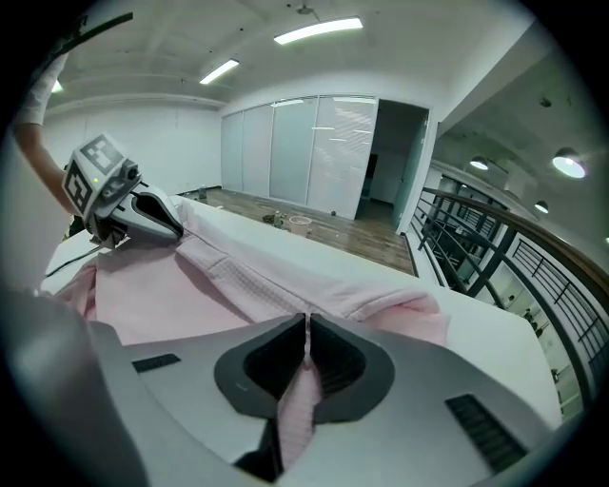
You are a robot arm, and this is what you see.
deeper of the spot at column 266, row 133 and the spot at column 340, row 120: The spot at column 266, row 133
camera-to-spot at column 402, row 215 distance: 2.37 m
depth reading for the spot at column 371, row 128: 1.97 m
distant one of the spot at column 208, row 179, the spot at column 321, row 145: The spot at column 208, row 179
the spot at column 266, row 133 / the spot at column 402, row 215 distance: 3.45 m
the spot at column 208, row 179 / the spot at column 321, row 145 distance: 3.70 m
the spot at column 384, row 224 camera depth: 2.80 m
